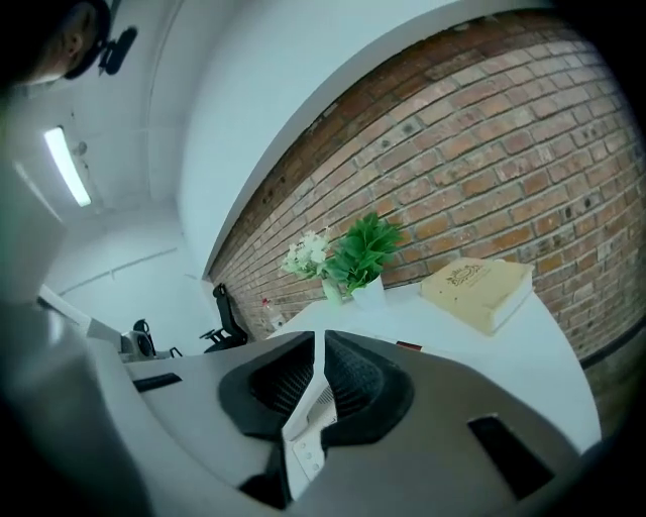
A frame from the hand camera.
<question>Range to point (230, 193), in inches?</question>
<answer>29</answer>
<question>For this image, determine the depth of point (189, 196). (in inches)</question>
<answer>51</answer>
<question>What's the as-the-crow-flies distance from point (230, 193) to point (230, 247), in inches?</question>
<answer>28</answer>
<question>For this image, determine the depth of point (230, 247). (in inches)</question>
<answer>51</answer>
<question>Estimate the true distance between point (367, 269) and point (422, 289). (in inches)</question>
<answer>6</answer>
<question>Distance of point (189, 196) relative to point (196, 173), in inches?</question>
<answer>18</answer>
